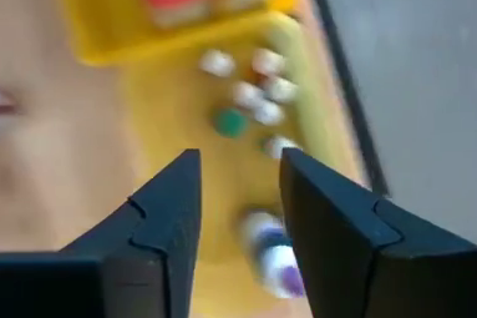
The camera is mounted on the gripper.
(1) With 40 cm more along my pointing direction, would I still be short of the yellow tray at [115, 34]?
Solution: no
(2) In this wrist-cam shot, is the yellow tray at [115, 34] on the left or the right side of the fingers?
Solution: left
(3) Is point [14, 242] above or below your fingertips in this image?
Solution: below
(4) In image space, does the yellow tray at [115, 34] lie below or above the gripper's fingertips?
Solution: above
